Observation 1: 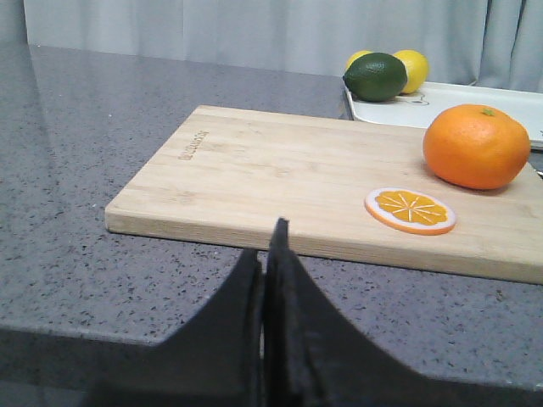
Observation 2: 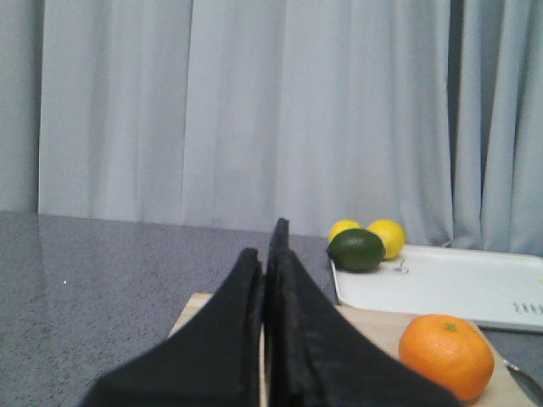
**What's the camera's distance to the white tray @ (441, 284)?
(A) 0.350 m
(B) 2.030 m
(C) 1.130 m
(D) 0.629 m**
D

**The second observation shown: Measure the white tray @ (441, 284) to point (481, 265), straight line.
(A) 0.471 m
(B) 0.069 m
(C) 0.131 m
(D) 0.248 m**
C

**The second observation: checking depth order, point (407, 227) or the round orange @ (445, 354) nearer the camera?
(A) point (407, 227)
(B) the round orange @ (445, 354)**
B

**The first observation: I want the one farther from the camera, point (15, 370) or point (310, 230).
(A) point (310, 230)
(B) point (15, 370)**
A

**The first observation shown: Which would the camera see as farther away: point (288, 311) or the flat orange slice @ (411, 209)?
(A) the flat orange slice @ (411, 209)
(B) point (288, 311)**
A

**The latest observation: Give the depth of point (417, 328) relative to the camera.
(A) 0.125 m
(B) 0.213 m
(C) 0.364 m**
C

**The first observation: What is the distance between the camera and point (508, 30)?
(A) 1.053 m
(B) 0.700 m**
B

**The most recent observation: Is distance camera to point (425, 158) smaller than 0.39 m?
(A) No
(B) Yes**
A

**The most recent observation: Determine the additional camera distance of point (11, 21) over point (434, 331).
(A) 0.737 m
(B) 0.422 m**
B

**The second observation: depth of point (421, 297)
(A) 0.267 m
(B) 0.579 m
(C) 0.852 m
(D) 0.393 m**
B

